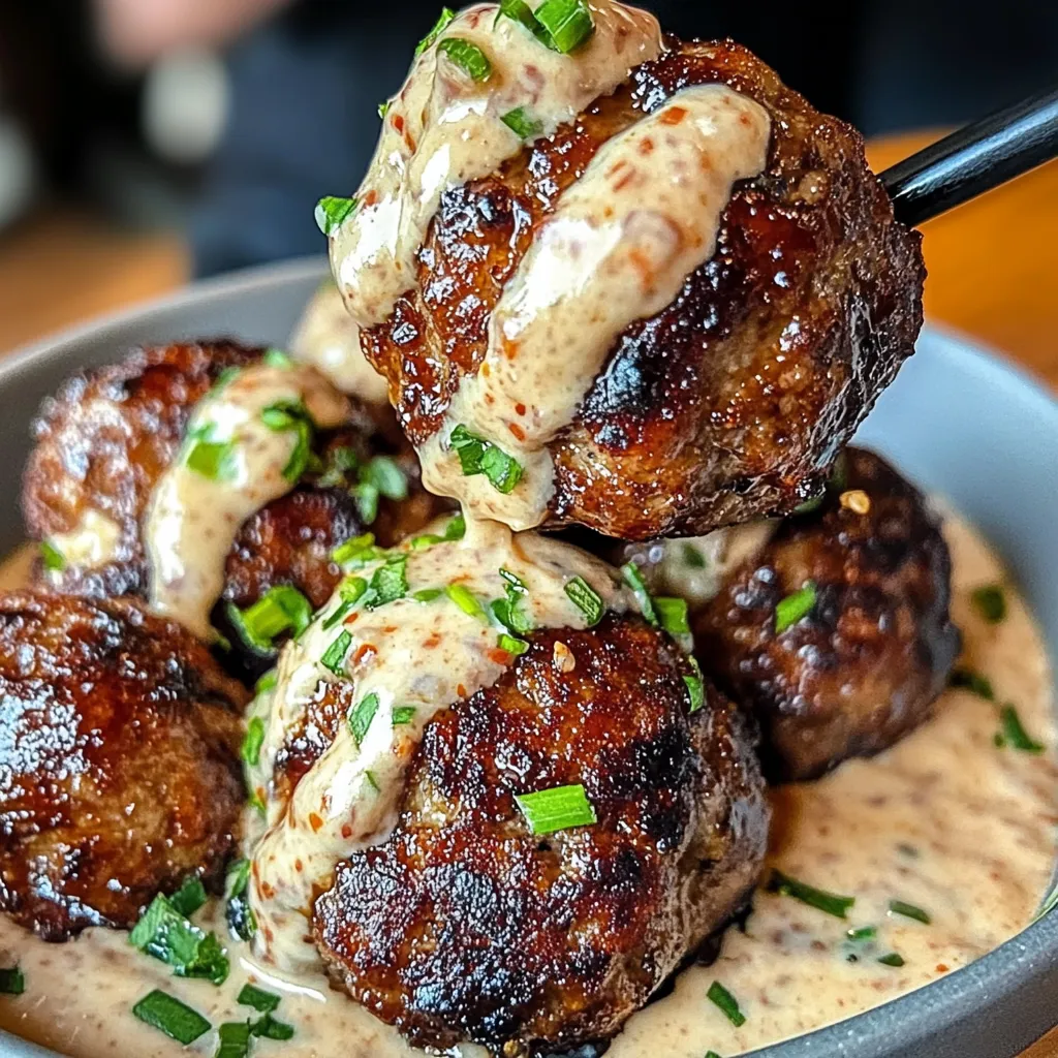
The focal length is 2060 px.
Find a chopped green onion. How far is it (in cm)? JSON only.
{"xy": [810, 895], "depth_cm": 18.4}
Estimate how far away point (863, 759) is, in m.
0.200
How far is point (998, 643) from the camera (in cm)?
21.9
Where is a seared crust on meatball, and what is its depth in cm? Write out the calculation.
Location: (707, 350)
Edge pixels: (381, 371), (923, 274)
Size in pixels = √((923 − 381)² + (371 − 274)²) = 551 px
Real size ≈ 4.3 cm
Depth = focal length × real size ÷ size in pixels = 2060 × 4.3 ÷ 551 = 16.1 cm
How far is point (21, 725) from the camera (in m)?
0.179
